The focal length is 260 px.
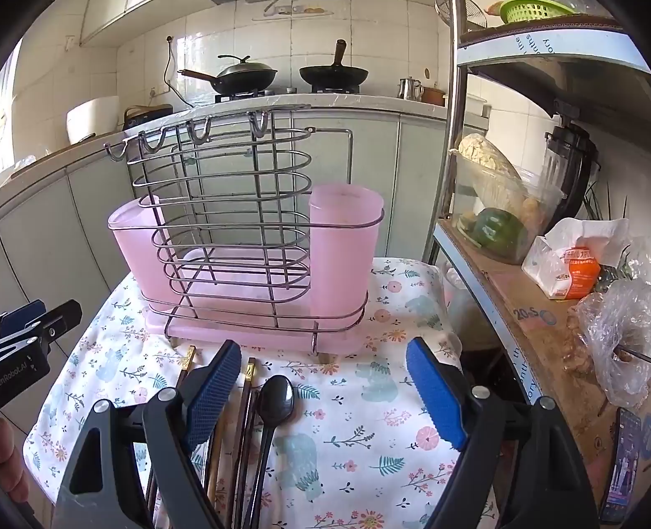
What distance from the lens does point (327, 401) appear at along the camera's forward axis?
0.22m

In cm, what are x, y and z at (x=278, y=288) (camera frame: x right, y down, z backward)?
(-5.6, 2.9, -30.2)

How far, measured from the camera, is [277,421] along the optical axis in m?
0.19

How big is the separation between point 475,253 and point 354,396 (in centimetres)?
32.8

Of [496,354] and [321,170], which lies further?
[321,170]

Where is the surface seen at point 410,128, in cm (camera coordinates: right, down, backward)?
(31.6, -50.8, -82.2)

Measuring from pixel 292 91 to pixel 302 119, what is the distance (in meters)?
0.18

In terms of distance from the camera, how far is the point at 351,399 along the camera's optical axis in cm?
22.1

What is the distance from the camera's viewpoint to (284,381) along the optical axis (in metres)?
0.23

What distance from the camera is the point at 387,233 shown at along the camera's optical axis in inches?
42.39

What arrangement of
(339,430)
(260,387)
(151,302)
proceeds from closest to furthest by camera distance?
(339,430) < (260,387) < (151,302)

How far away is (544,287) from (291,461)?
415 millimetres

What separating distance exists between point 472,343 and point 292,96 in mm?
943

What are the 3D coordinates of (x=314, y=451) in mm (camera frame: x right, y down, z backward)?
(-10, 158, -176)

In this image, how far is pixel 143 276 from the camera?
0.747 feet

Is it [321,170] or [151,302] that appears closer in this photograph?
[151,302]

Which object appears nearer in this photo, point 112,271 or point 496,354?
point 496,354

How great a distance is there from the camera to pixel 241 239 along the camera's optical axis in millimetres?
1091

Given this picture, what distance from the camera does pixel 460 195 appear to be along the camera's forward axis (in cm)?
46.4

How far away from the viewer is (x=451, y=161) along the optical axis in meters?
0.45

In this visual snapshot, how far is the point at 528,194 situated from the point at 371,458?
0.48m

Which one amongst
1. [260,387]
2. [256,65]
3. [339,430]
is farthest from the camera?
[256,65]

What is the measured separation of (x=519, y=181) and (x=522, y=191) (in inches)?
0.91
